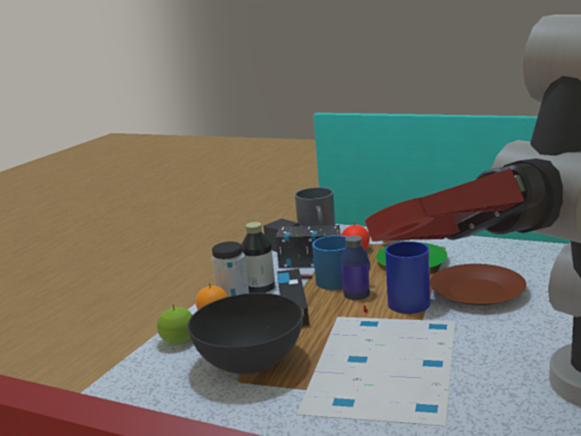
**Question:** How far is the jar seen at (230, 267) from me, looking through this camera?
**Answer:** 1.33 m.

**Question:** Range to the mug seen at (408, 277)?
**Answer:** 1.24 m.

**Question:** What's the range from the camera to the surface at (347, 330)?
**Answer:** 1.23 m.

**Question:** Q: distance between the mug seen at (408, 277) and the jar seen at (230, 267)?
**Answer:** 0.33 m.

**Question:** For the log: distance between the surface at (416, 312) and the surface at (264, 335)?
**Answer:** 0.28 m.

